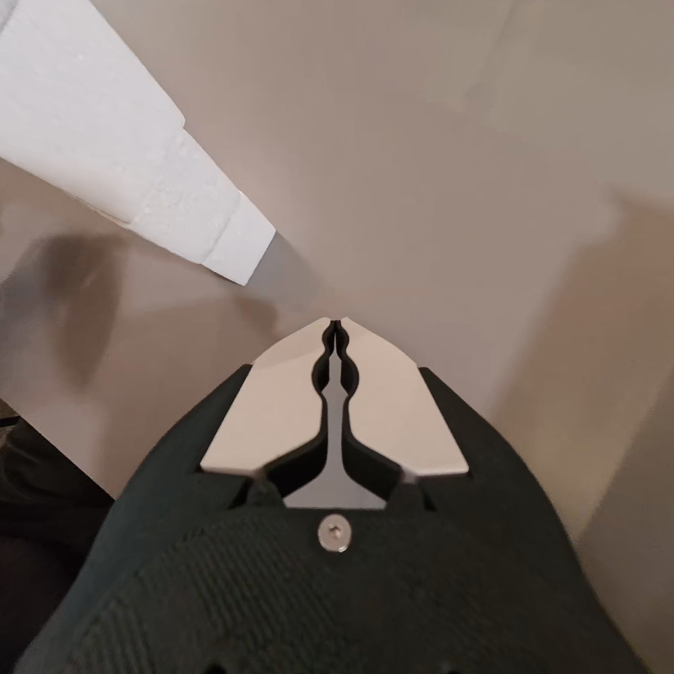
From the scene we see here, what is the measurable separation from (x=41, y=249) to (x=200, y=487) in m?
0.325

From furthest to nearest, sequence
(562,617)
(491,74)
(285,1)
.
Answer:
(285,1)
(491,74)
(562,617)

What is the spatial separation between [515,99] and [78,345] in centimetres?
37.7

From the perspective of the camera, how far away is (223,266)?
0.180 meters

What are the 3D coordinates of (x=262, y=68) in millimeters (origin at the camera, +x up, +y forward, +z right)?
(216, 228, -60)

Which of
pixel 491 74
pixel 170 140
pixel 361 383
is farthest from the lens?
pixel 491 74

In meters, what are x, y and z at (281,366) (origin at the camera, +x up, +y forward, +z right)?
(-0.010, 0.096, -0.019)

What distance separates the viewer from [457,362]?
0.180m

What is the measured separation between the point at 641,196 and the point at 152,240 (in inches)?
10.69

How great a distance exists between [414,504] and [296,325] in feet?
0.518

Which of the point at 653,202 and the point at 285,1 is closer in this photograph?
the point at 653,202

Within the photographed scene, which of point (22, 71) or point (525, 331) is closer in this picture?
point (22, 71)

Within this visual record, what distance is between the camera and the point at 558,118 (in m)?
0.182

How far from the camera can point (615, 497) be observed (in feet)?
0.515

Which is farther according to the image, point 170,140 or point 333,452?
point 333,452

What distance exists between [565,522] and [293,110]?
1.084ft

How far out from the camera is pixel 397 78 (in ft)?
0.675

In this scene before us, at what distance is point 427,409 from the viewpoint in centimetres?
8.1

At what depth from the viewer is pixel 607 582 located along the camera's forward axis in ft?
0.504

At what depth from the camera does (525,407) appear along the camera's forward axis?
0.558 feet

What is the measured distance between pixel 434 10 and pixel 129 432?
389 mm

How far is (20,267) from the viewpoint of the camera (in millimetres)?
258

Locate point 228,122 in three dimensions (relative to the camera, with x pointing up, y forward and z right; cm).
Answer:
(17.3, 23.0, -8.8)
